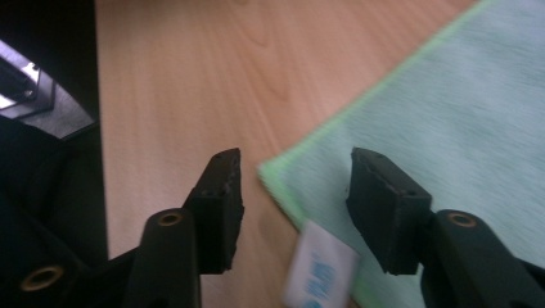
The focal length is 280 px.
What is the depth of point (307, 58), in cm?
15.2
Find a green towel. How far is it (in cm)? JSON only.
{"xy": [451, 117], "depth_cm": 12.7}
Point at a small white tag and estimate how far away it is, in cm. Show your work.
Location: (323, 270)
Opposite edges: (292, 261), (351, 277)
Apparent span = sqrt((351 - 292)^2 + (277 - 261)^2) = 61 px
Actual span ≈ 2.3 cm
Distance = focal length * actual span / apparent span = 280 * 2.3 / 61 = 10.6 cm
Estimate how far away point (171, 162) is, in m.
0.137
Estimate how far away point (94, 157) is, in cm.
20.7
